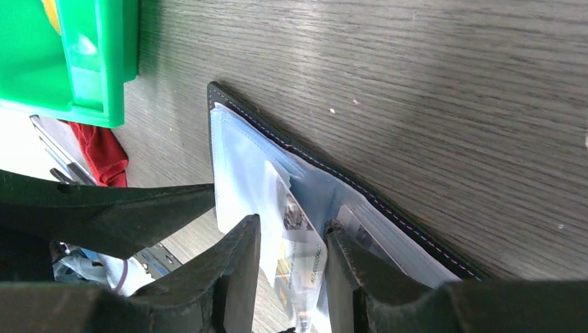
Tell me how far into the scene pixel x=350, y=183 sits, measured from the camera. In cm, please. Leave out the unit.

13.7

Tell me how far into the scene pixel x=320, y=192 sits, measured from the camera. In cm, please. Leave out the unit.

14.4

Tell me how far into the scene pixel x=258, y=33 sits, measured from the camera. In cm, please. Leave out the unit.

14.4

Tell me how far into the scene pixel x=414, y=260 sits, measured from the camera. In cm, please. Leave out the unit.

12.3

Tell me how far into the scene pixel x=342, y=117 sits, measured from the camera. In cm, please. Leave out the unit.

13.0

Tell me how far into the scene pixel x=584, y=90 sits, measured from the camera. In cm, please. Leave out the unit.

7.7

Give the depth of pixel x=239, y=31 relative to the camera. In cm, please. Leave out the unit.

15.2

